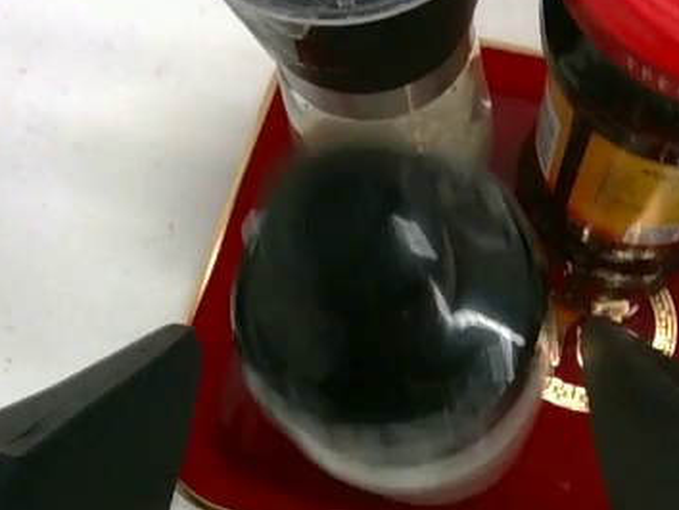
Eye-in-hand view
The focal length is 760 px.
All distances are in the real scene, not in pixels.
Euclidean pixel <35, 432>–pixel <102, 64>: 22.8 centimetres.
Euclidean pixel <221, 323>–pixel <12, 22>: 15.6 centimetres.
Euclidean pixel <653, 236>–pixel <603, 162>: 4.0 centimetres.
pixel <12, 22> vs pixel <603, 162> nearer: Pixel <603, 162>.
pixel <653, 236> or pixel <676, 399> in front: Pixel <676, 399>.
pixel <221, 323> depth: 25.2 centimetres.
